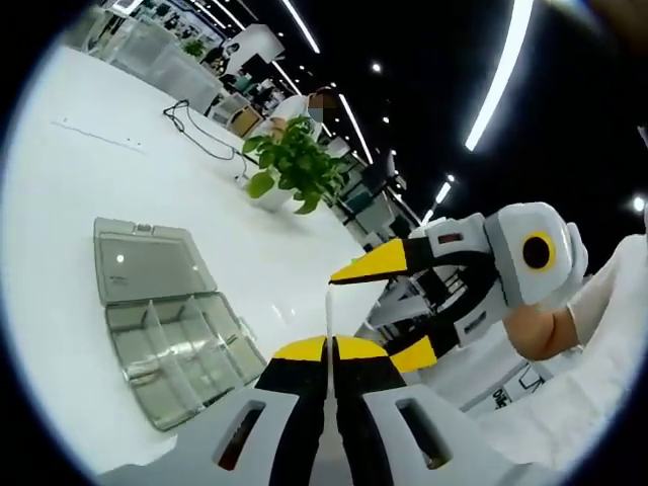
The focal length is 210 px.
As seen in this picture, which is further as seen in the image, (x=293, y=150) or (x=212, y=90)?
(x=212, y=90)

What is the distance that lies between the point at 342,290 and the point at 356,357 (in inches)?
25.96

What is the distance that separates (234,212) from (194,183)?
0.128 metres

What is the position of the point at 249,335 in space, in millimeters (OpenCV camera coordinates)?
(-97, 114, 229)

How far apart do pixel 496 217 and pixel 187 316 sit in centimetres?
33.1

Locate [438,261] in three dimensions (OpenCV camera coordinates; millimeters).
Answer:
(73, 13, 128)

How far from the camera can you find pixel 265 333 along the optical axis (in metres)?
0.311

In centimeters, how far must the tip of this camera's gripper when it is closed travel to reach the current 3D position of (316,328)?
34.4

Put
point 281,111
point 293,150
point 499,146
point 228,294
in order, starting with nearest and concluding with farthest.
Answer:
1. point 228,294
2. point 293,150
3. point 281,111
4. point 499,146

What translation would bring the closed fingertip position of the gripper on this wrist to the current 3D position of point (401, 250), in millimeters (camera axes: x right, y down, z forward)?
(41, -53, 9)

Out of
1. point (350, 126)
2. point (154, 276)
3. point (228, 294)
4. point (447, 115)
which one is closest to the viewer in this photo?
point (154, 276)

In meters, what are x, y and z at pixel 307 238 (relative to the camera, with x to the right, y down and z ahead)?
(-0.084, -0.013, 0.826)

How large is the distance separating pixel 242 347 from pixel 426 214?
19.832ft

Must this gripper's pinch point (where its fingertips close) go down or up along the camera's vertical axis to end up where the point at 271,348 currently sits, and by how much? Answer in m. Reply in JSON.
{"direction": "down", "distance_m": 0.109}

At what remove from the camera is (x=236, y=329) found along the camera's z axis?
0.741ft

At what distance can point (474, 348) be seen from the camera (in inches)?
69.08

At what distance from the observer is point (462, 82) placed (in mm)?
1831

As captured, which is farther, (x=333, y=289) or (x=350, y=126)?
(x=350, y=126)

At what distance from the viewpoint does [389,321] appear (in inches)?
46.25

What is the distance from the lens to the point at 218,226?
40.5 centimetres

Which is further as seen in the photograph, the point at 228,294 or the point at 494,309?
the point at 228,294

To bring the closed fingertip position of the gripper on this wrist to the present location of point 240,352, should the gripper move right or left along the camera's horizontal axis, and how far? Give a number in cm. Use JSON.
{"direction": "left", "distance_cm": 11.2}

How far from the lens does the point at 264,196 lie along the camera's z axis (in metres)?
0.638

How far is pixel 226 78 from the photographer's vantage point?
265.1 cm

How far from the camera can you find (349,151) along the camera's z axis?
5.261 m

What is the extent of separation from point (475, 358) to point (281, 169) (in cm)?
246.4

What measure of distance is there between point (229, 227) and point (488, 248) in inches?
18.30
